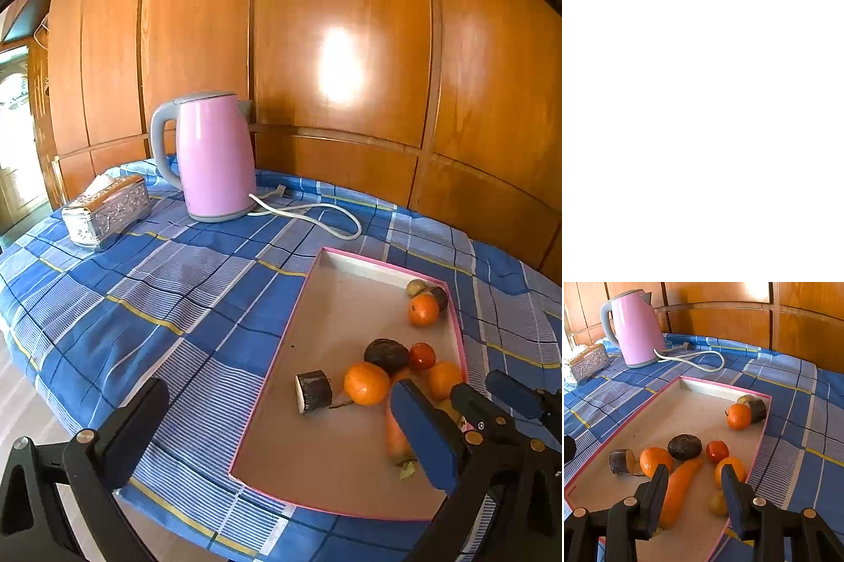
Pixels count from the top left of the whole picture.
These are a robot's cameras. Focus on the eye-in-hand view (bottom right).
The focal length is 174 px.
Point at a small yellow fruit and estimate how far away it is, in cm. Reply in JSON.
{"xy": [717, 503], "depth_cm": 15.7}
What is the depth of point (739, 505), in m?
0.076
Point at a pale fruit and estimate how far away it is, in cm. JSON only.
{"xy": [744, 398], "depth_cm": 27.8}
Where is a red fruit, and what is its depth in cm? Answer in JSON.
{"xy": [717, 450], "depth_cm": 20.4}
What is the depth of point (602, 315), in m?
0.427
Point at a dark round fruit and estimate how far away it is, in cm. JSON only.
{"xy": [684, 446], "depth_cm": 20.7}
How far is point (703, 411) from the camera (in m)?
0.296
